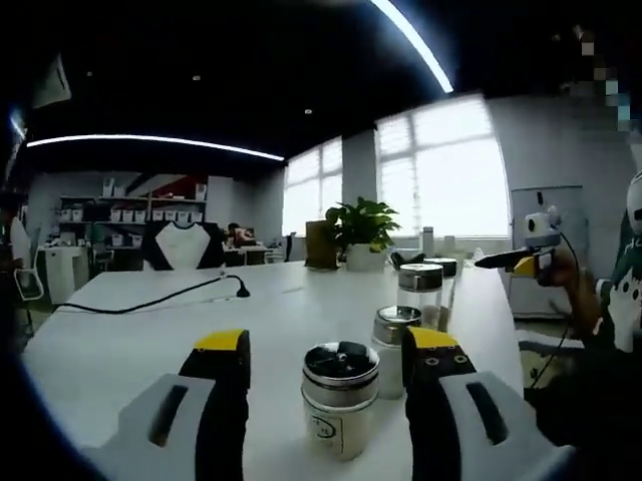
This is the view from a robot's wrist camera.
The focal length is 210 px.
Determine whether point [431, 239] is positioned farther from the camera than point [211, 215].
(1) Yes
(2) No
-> 2
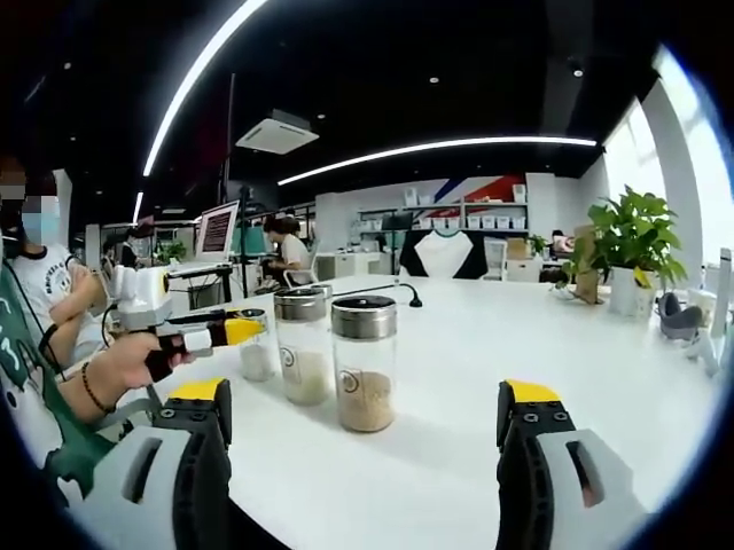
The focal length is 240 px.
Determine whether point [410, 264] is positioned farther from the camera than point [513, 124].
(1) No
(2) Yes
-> 1
